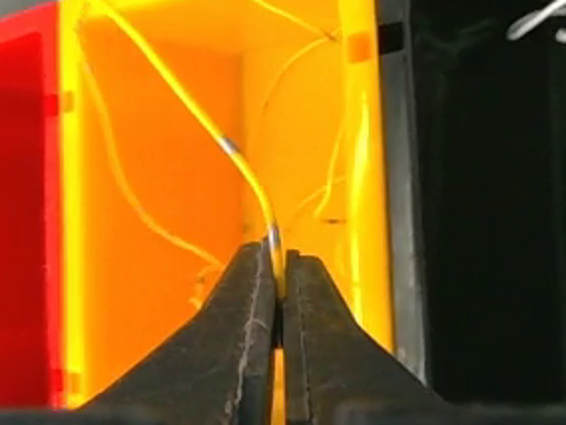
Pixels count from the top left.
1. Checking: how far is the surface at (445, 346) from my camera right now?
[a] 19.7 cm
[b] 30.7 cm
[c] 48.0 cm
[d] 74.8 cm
[a]
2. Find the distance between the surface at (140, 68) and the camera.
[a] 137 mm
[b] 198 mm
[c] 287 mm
[c]
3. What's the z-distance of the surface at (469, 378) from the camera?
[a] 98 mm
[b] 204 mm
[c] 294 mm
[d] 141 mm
[b]
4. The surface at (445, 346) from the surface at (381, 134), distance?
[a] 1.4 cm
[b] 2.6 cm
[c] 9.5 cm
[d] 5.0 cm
[d]
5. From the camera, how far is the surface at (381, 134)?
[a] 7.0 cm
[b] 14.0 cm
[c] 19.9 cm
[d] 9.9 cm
[c]
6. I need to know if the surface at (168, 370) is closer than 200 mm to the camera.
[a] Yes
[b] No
[a]
